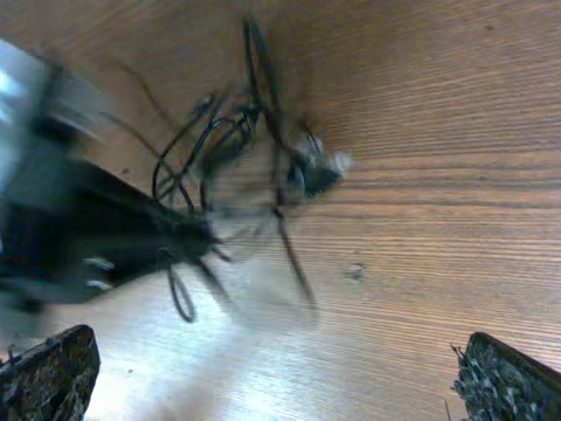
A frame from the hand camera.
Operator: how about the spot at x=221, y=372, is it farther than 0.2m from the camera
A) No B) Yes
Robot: B
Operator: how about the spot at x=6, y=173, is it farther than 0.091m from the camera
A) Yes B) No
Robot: A
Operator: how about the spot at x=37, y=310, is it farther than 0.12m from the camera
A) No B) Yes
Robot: B
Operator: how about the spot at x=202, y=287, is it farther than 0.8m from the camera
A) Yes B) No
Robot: B
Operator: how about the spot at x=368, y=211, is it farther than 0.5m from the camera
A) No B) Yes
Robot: A
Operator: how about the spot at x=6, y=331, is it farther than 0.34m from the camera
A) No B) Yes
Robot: A
